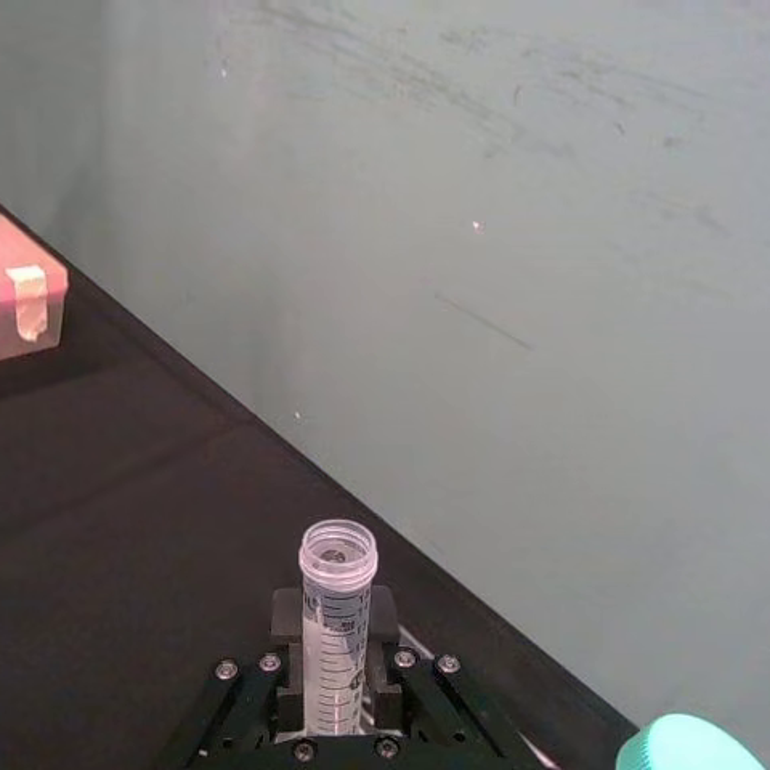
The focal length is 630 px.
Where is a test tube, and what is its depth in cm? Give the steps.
Location: (337, 616)
Edge pixels: (302, 628), (368, 628)
Apparent span = 368 - 302 = 66 px
Actual span ≈ 1.5 cm
Depth = focal length * actual span / apparent span = 630 * 1.5 / 66 = 14.3 cm
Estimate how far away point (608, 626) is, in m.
0.696
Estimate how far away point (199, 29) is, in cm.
81.3
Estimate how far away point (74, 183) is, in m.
1.098
